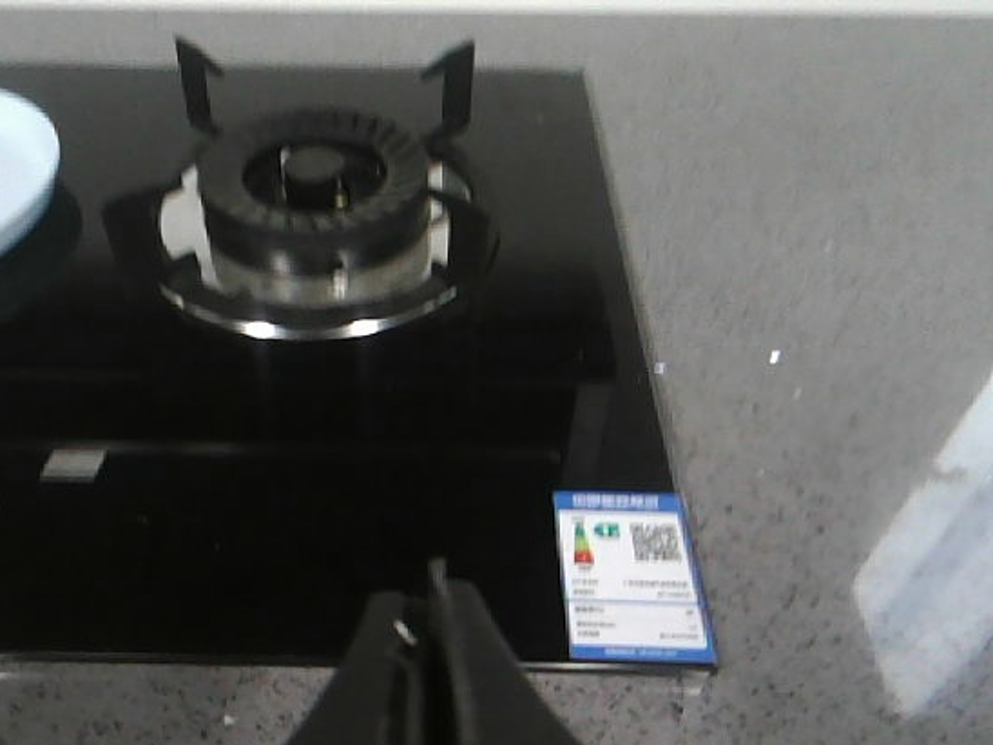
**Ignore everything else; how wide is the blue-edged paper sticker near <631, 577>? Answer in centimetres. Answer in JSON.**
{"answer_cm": 4.7}

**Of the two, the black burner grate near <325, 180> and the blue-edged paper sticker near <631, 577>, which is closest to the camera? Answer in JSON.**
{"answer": "blue-edged paper sticker"}

